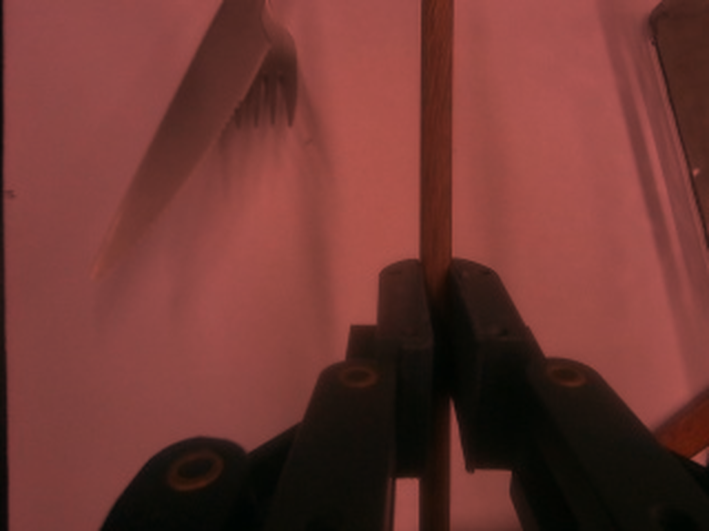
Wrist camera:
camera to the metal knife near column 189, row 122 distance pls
15.5 cm.
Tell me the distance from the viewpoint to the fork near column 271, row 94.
18.3 cm.
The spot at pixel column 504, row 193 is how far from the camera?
18.7 cm.
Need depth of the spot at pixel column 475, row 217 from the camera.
18.4 cm.
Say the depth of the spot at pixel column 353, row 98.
18.7 cm.
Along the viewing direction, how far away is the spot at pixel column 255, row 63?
16.7 cm.
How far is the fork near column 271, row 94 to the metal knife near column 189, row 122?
4.0 cm.
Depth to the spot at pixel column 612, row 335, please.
18.1 cm.
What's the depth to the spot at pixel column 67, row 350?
15.9 cm.
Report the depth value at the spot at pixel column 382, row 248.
17.7 cm.
